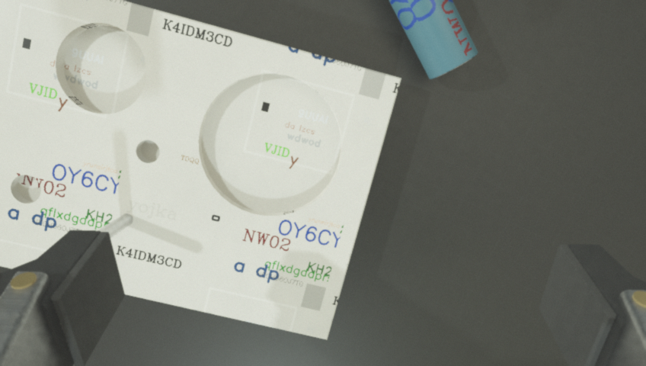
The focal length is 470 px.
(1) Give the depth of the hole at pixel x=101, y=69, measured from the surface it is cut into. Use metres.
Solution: 0.006
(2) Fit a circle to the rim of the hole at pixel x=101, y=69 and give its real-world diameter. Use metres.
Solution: 0.030
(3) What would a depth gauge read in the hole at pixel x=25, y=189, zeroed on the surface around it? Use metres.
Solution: 0.004
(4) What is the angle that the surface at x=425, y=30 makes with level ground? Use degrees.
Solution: 35
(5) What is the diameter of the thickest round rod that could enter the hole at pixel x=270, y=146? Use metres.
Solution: 0.050
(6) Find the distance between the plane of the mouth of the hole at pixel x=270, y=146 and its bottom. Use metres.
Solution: 0.005
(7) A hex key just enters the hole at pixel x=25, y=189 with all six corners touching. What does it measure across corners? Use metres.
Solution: 0.010
